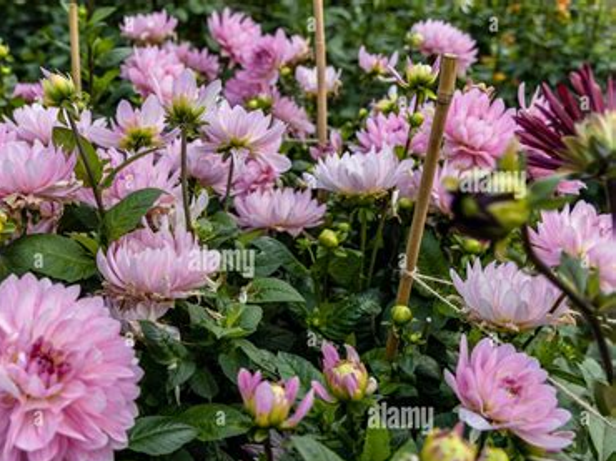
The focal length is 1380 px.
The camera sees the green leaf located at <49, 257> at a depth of 45 inches.
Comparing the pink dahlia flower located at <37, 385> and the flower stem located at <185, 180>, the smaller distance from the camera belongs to the pink dahlia flower.
